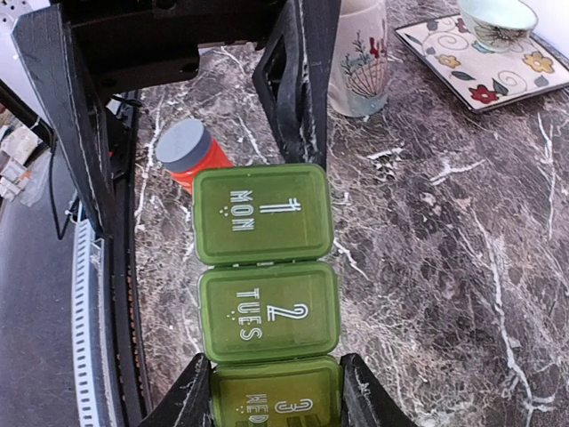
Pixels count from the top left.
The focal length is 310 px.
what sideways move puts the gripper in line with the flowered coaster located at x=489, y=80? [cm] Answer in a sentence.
With respect to the gripper tips, the lateral displacement of the flowered coaster is 26.8 centimeters right.
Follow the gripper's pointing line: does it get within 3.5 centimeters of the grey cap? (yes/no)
no
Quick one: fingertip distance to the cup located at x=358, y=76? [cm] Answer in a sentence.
The Euclidean distance from the gripper fingertips to the cup located at x=358, y=76 is 28.4 centimeters.
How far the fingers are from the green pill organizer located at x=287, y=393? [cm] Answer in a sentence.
From the end effector fingertips to the green pill organizer located at x=287, y=393 it is 1.4 centimeters.
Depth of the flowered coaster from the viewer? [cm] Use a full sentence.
The camera's distance to the flowered coaster comes out to 29.5 centimeters.
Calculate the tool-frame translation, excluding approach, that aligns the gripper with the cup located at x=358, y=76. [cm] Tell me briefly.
It's 8.3 centimeters right and 9.3 centimeters up.
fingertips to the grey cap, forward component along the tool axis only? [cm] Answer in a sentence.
In the gripper's forward direction, the gap from the tips to the grey cap measures 18.7 centimeters.
